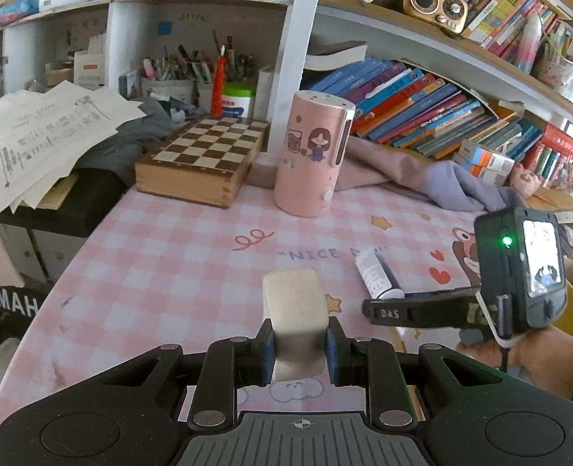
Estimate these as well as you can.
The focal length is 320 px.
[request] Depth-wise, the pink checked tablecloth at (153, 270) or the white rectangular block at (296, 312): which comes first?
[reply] The white rectangular block.
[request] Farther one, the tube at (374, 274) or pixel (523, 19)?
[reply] Pixel (523, 19).
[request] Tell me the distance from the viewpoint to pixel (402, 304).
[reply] 24.3 cm.
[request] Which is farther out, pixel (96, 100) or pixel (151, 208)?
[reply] Pixel (96, 100).
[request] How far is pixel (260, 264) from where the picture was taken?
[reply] 36.1 cm.
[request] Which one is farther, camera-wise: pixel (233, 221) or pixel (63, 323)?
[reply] Pixel (233, 221).
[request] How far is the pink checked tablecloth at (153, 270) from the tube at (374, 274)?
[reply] 23.9 cm.
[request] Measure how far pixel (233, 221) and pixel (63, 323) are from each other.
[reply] 24.9 cm.
